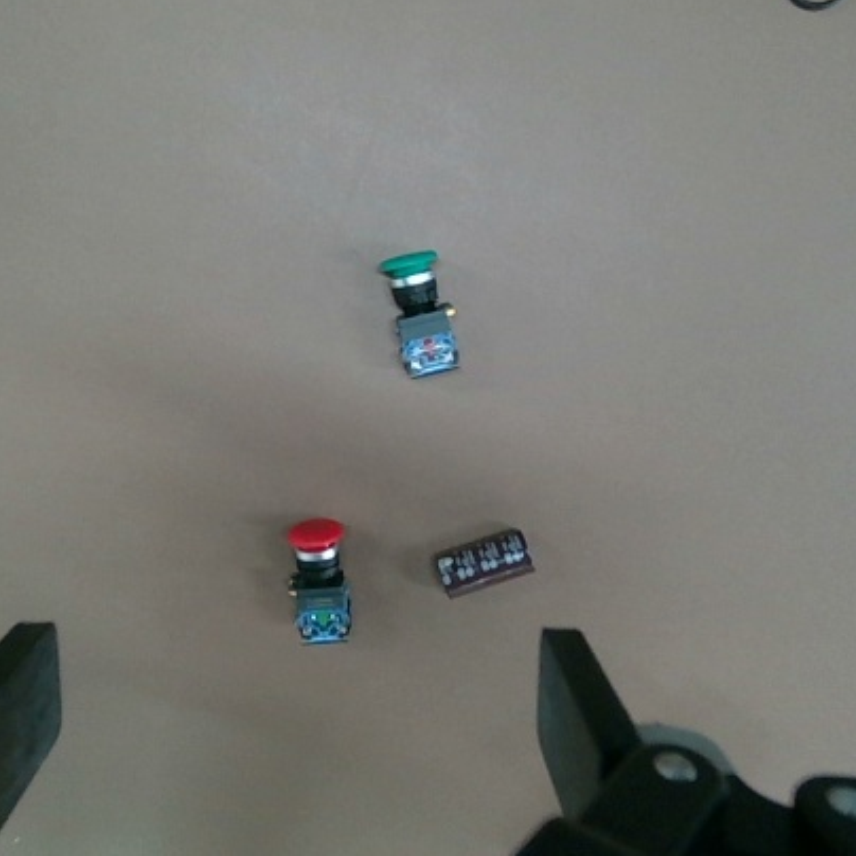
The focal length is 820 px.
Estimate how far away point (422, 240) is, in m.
0.550
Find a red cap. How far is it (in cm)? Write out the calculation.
Position in the image: (321, 532)
Edge pixels: (289, 535), (342, 535)
Apparent size = 342 - 289 = 53 px
Physical size ≈ 3.5 cm
Distance = focal length * physical size / apparent size = 820 * 3.5 / 53 = 54.2 cm
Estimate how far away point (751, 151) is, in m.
0.540
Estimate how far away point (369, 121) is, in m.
0.542
